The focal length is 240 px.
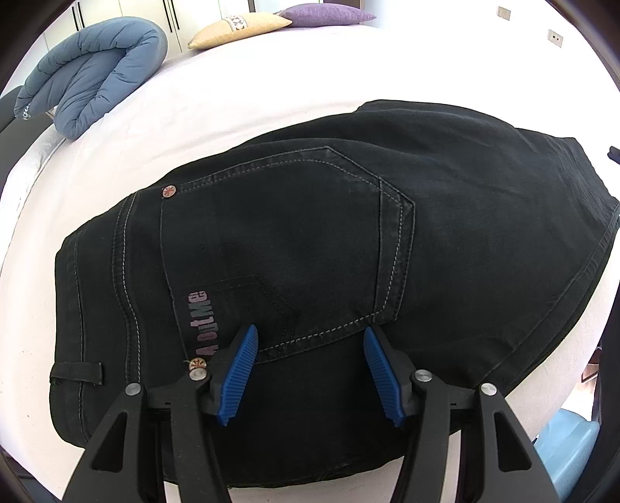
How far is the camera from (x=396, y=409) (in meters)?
0.06

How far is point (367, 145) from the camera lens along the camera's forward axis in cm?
14.2

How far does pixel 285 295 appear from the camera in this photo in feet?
0.38

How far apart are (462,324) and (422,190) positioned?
0.08 meters

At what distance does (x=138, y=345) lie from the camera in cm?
10.7

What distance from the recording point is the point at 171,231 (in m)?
0.13

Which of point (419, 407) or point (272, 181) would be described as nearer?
point (419, 407)

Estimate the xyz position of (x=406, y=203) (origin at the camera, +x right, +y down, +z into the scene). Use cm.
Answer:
(5.5, -3.5, 12.5)

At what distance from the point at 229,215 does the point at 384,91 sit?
0.28 metres

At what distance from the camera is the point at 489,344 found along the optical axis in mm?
99

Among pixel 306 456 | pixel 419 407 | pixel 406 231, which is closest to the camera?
pixel 419 407

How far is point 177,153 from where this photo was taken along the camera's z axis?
0.650 ft

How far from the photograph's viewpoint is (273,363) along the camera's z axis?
107 millimetres

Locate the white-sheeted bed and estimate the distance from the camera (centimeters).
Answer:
(271,96), 24.1 centimeters

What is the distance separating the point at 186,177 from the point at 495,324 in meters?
0.22

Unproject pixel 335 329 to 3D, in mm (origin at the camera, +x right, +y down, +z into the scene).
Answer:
(13, 31, 111)

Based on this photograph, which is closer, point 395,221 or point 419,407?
point 419,407

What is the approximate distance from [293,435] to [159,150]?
287 millimetres
